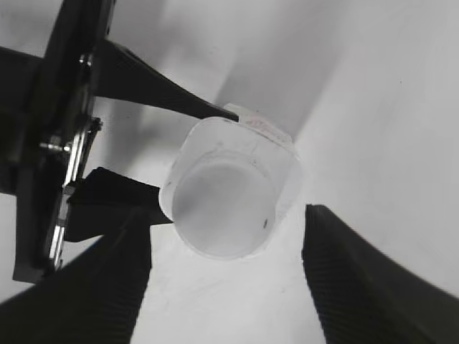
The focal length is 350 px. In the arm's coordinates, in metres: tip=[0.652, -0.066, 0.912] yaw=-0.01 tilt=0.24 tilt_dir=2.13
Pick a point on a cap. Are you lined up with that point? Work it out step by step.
Cap: pixel (221, 207)
Going straight down, the gripper lands at: (230, 220)
Error right in the picture ≈ -0.003 m
Error up in the picture ≈ 0.005 m
Picture right, in the arm's axes = (cos(yaw), sin(yaw)) = (cos(-0.01), sin(-0.01)) = (1.000, -0.010)
Picture up, in the arm's axes = (-sin(yaw), cos(yaw)) = (0.010, 1.000)
Move = error right × picture right + error up × picture up = -0.003 × (1.000, -0.010) + 0.005 × (0.010, 1.000) = (-0.003, 0.005) m
Goal = tip + move = (0.652, -0.066) + (-0.003, 0.005) = (0.649, -0.061) m
Distance to move = √((-0.003)² + 0.005²) = 0.006 m
Lined up (within 0.02 m)? 0.006 < 0.02, so yes
